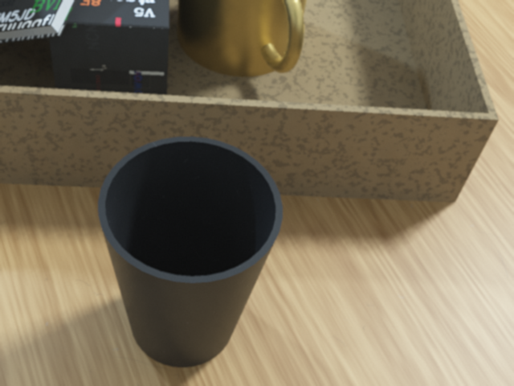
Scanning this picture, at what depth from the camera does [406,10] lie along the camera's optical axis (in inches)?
22.35

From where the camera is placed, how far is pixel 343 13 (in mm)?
572

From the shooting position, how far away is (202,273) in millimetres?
400

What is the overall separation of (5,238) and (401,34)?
329 mm

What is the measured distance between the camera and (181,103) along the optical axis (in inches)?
15.31

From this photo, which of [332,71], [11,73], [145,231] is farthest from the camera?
[332,71]

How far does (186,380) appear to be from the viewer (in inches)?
14.59

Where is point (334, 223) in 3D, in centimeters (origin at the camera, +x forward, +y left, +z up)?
(44.4, -4.7, -1.9)

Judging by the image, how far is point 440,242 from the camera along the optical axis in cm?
44.5

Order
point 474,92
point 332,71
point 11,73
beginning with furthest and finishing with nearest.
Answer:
point 332,71, point 11,73, point 474,92

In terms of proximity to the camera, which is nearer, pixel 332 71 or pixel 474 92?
pixel 474 92

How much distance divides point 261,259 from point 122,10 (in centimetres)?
19.2

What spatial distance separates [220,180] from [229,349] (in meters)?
0.09

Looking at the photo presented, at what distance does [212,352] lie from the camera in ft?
1.21

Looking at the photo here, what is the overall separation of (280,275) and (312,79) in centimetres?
16.6

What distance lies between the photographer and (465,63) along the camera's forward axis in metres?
0.45

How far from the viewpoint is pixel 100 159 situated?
42.1cm

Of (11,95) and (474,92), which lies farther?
(474,92)

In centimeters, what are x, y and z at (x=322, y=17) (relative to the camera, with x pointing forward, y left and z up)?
(56.5, -5.1, 13.5)

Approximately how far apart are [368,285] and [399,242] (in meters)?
0.04

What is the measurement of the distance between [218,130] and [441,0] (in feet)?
0.64

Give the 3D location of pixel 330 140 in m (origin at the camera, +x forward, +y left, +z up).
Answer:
(0.416, -0.042, 0.030)

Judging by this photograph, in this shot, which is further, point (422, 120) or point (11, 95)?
point (422, 120)
